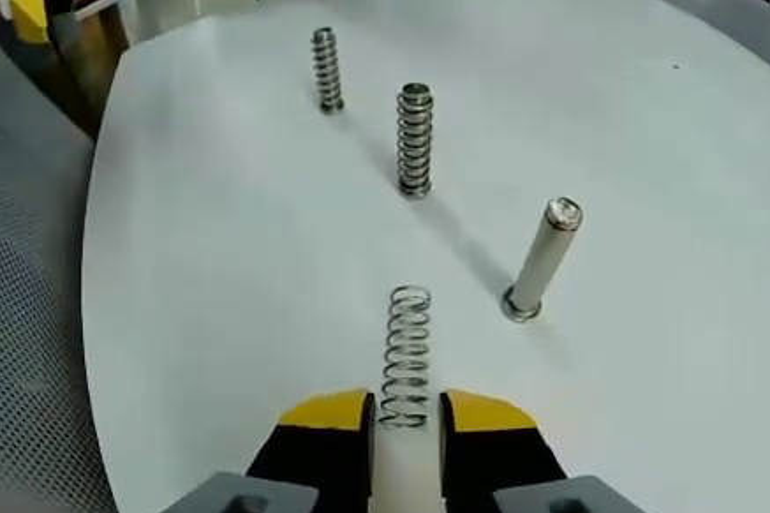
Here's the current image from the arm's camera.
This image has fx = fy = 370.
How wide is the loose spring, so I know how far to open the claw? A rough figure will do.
16 mm.
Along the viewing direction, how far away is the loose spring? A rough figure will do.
136 mm.
